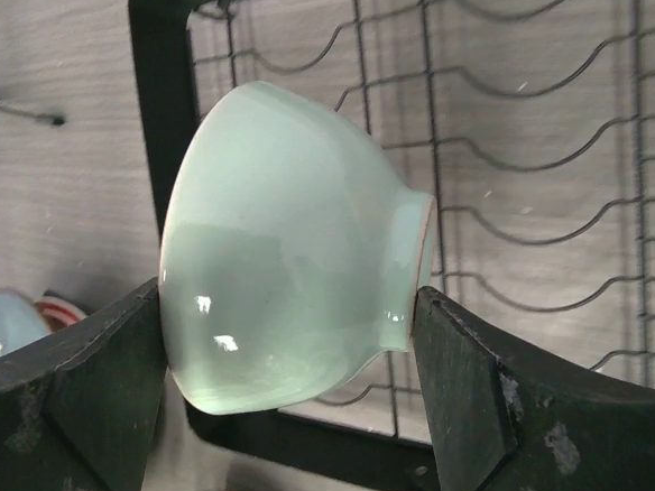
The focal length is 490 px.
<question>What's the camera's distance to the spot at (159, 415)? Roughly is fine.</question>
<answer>17 inches</answer>
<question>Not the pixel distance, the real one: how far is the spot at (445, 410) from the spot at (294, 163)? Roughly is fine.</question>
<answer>3 inches</answer>
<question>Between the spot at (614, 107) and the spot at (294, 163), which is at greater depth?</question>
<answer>the spot at (614, 107)</answer>
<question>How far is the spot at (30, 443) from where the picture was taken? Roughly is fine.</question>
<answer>3 inches</answer>
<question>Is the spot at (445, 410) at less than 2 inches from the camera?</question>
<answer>no</answer>
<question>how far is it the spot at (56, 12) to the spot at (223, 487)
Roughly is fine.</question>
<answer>17 inches</answer>
